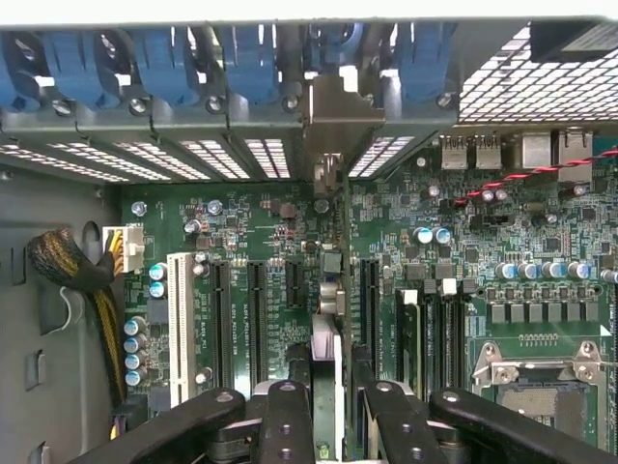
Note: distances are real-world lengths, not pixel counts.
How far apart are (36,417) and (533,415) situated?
243 millimetres

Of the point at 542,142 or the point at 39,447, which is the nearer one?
the point at 39,447

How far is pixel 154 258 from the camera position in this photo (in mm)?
208

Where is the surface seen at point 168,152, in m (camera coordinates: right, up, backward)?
(-0.047, 0.029, -0.129)

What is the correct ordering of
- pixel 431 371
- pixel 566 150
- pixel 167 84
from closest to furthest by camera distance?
pixel 167 84 → pixel 566 150 → pixel 431 371

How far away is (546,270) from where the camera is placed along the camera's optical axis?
206 millimetres

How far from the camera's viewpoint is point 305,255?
20.9 cm

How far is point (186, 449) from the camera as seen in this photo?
8.6 centimetres

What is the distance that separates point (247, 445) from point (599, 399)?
215mm

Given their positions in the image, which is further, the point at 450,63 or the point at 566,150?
the point at 566,150

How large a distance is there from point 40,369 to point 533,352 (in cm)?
24.1

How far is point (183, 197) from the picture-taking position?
20.8 cm

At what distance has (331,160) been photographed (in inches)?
5.55

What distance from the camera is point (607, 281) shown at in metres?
0.21

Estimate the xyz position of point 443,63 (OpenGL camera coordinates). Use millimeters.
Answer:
(31, 40, -87)

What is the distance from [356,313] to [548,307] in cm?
10.4

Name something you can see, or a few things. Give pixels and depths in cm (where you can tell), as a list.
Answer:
- motherboard (251,221): 20.9 cm
- gpu (330,318)
- blue slot clips (251,68): 8.7 cm

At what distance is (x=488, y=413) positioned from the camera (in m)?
0.09
